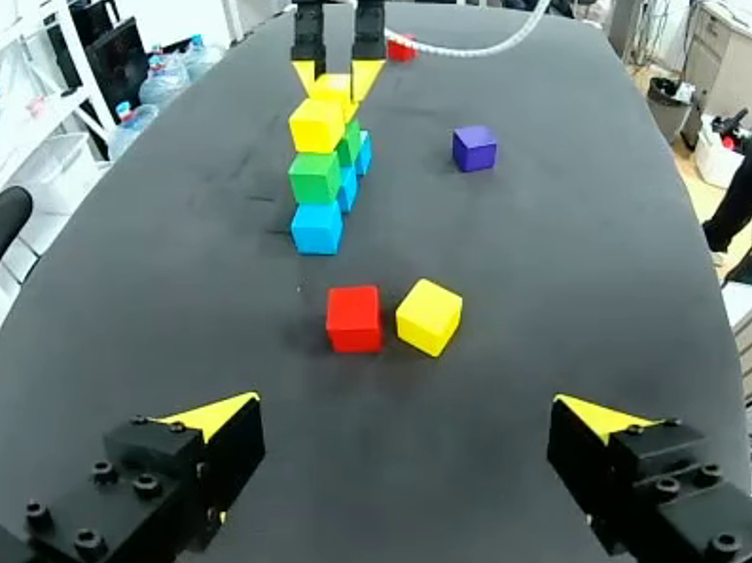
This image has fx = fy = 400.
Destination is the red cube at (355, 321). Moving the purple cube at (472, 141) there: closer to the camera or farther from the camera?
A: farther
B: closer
B
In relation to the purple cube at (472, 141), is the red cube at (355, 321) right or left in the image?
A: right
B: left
B
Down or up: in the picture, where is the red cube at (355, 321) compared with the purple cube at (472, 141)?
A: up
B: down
B
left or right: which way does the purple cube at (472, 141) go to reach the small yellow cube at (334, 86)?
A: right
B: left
B
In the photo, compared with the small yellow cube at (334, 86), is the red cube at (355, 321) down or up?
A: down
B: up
A
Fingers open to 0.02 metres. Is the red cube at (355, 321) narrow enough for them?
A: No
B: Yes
A
